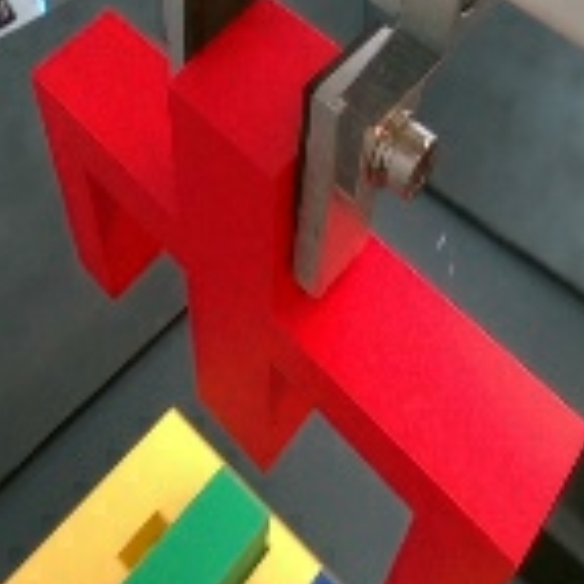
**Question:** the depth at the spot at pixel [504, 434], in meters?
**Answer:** The spot at pixel [504, 434] lies at roughly 0.136 meters from the camera.

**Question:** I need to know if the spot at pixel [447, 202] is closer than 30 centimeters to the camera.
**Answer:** No.

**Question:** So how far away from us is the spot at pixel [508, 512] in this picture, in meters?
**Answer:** Along the camera's viewing axis, the spot at pixel [508, 512] is 0.129 meters out.

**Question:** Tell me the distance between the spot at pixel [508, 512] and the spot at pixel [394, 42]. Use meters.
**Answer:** The straight-line distance between the spot at pixel [508, 512] and the spot at pixel [394, 42] is 0.071 meters.

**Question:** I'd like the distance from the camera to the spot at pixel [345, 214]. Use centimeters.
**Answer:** The range from the camera to the spot at pixel [345, 214] is 12.9 centimeters.

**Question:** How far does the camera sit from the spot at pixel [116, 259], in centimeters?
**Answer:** From where the picture was taken, the spot at pixel [116, 259] is about 21.6 centimeters away.

